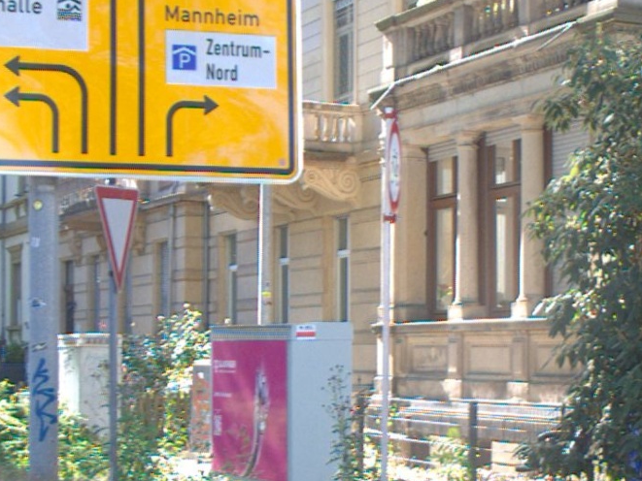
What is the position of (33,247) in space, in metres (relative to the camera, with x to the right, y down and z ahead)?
(-8.41, 0.19, 45.77)

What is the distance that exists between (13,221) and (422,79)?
3078cm

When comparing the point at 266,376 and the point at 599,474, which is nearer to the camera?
the point at 266,376

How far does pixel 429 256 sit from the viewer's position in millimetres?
20215

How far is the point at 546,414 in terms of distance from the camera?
55.8 feet

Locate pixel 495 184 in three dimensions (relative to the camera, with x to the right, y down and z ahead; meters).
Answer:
(2.09, -0.63, 18.94)

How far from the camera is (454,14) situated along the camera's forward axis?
1940 centimetres

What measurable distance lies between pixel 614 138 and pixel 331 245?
1548 centimetres

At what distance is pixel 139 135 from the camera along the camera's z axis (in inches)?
509

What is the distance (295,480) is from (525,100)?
24.6 feet

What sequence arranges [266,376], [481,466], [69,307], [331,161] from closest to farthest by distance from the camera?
[266,376] < [481,466] < [331,161] < [69,307]

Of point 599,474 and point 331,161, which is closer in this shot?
point 599,474

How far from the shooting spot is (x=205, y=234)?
3434 centimetres

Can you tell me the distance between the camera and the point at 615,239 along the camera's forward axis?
1363 centimetres

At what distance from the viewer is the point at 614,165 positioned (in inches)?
539

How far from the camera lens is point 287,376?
11.5 meters

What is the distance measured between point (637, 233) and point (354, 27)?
611 inches

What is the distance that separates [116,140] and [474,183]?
699 cm

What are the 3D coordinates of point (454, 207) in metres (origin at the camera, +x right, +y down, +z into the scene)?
(1.68, -0.40, 19.88)

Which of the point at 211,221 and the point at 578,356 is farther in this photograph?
the point at 211,221

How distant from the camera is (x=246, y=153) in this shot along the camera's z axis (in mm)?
13133

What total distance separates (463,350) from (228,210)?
1333 cm

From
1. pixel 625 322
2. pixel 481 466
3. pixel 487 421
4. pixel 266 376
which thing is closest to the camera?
pixel 266 376
